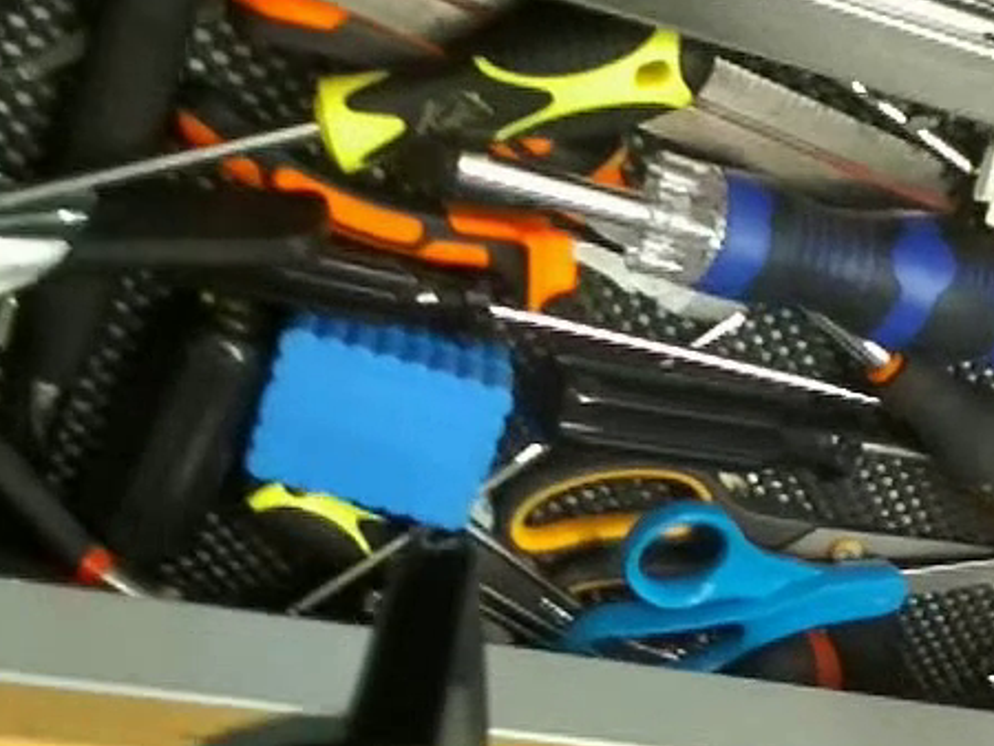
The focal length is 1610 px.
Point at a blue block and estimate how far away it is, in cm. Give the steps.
Location: (392, 398)
Endpoints: (269, 382), (497, 444)
Apparent size = √((497 − 269)² + (444 − 382)²) = 236 px
Physical size ≈ 6.3 cm
Depth = focal length × physical size / apparent size = 1610 × 6.3 / 236 = 43.0 cm
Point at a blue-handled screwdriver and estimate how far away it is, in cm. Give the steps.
Location: (922, 288)
Endpoints: (735, 298), (767, 183)
Apparent size = √((767 − 735)² + (298 − 183)²) = 119 px
Physical size ≈ 3.1 cm
Depth = focal length × physical size / apparent size = 1610 × 3.1 / 119 = 41.9 cm
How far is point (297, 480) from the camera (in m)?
0.445
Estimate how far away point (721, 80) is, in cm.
42.0
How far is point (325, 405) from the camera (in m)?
0.434
